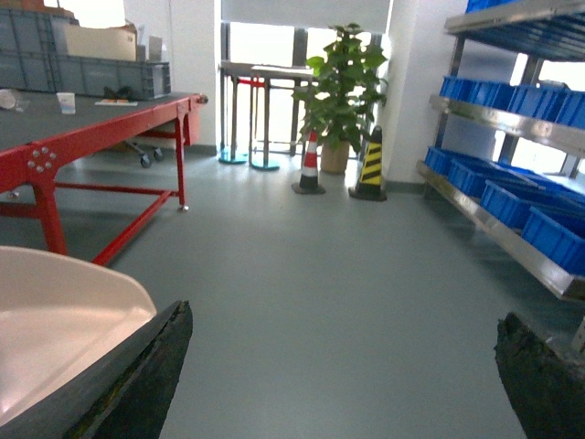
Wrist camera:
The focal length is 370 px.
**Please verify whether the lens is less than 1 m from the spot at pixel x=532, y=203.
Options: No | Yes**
No

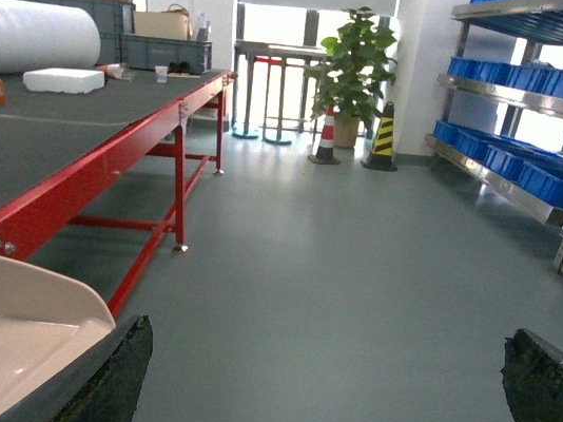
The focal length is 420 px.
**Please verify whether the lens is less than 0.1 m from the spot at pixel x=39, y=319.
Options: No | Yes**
No

